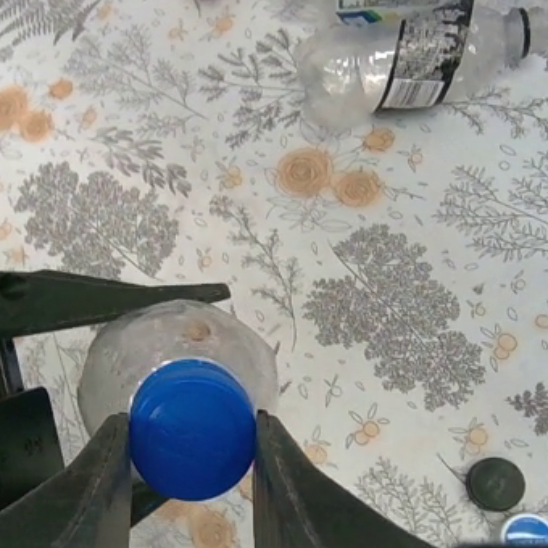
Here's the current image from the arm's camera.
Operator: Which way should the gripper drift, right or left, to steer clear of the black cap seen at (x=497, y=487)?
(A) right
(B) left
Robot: (B) left
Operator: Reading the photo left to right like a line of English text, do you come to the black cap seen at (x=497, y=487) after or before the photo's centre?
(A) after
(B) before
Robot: (A) after
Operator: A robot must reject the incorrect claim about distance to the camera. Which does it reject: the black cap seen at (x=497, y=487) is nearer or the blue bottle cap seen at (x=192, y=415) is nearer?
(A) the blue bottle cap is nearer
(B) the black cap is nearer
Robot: (B) the black cap is nearer
